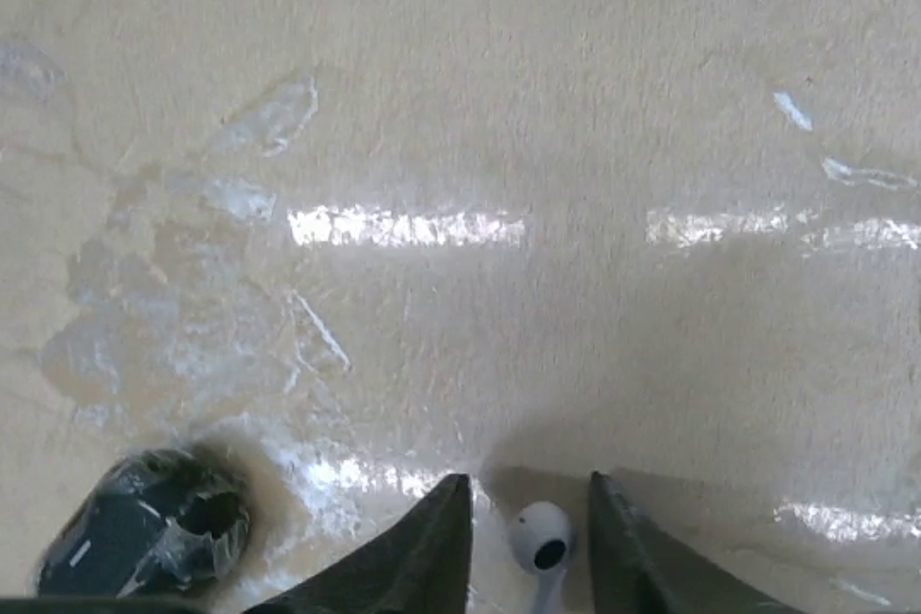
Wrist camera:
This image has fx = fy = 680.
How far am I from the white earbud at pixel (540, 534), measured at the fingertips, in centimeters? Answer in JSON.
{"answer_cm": 1.3}
